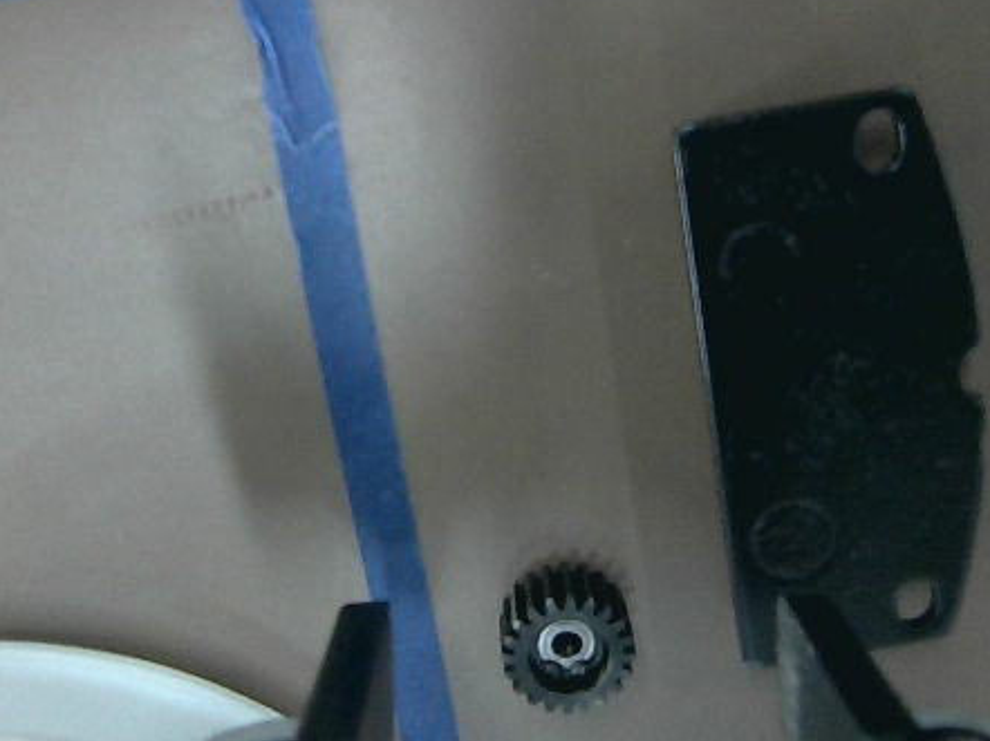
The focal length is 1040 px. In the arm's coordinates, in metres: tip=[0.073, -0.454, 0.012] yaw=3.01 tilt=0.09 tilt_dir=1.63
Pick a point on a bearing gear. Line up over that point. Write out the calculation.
Bearing gear: pixel (567, 641)
Spot straight below the gripper: (577, 626)
Error right in the image ≈ -0.001 m
Error up in the image ≈ -0.004 m
Image right, in the arm's axes = (cos(yaw), sin(yaw)) = (cos(3.01), sin(3.01)) = (-0.991, 0.131)
Image up, in the arm's axes = (-sin(yaw), cos(yaw)) = (-0.131, -0.991)
Move = error right × image right + error up × image up = -0.001 × (-0.991, 0.131) + (-0.004) × (-0.131, -0.991) = (0.002, 0.004) m
Goal = tip + move = (0.073, -0.454) + (0.002, 0.004) = (0.075, -0.450) m
Length of the move = √(0.002² + 0.004²) = 0.004 m
Lined up before moving (within 0.02 m)? 0.004 < 0.02, so yes
